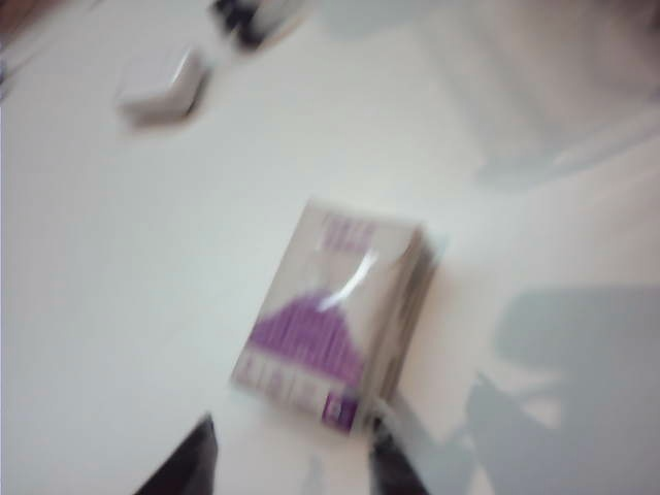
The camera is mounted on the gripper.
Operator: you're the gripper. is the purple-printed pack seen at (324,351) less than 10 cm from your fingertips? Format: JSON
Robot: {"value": true}
